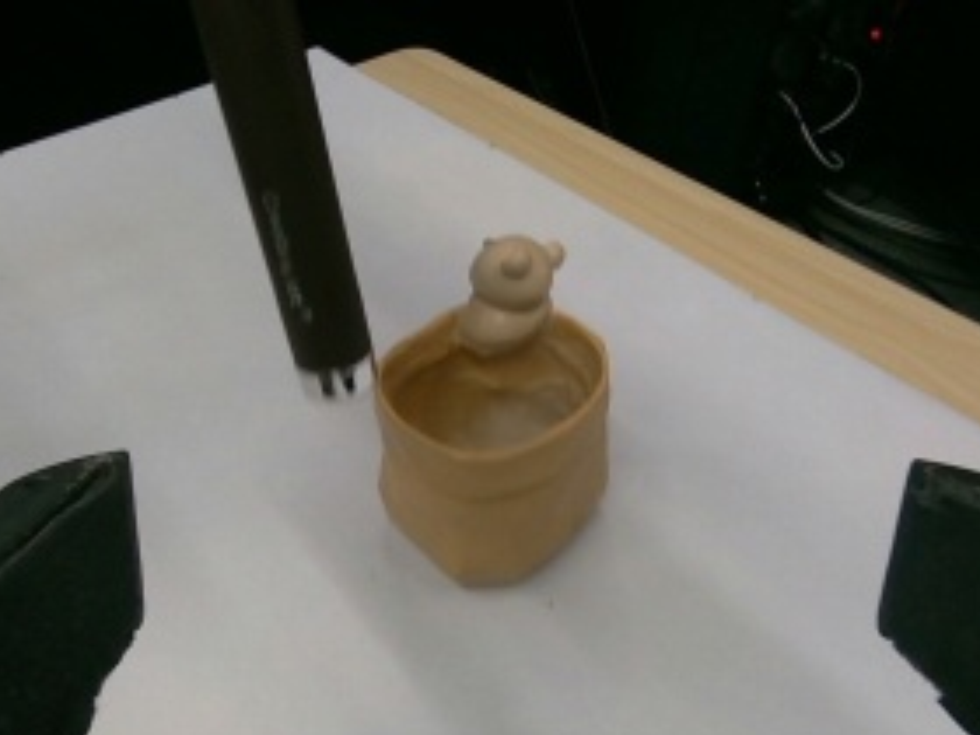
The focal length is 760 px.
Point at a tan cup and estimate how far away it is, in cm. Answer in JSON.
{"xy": [491, 481], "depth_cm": 22.7}
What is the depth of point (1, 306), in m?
0.391
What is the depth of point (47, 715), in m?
0.071
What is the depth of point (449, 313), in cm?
26.0
